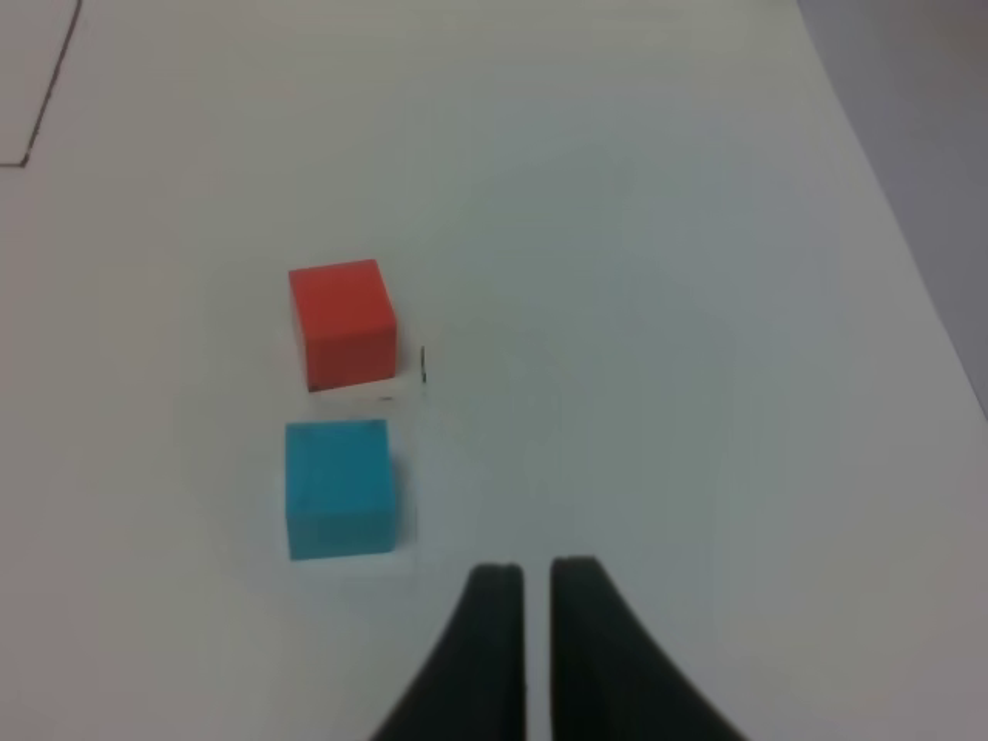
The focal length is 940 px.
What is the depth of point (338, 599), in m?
0.367
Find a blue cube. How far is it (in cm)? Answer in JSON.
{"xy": [341, 502], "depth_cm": 35.5}
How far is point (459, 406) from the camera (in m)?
0.433
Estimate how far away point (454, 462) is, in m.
0.414
